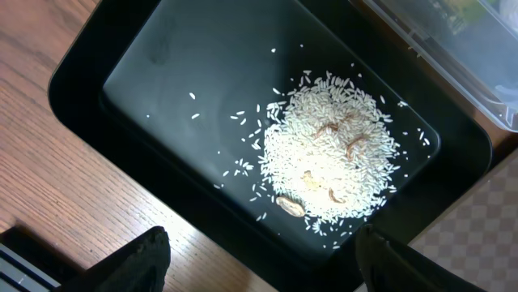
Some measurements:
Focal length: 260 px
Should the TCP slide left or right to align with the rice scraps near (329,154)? right
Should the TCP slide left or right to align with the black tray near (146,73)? left
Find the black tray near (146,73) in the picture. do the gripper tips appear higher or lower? lower
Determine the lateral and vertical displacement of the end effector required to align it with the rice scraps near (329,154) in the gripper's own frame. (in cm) right 5.6, then down 2.8
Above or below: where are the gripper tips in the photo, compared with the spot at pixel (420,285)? above
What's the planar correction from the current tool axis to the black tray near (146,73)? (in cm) left 9.3, then up 3.2
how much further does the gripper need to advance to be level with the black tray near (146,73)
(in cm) 14.6
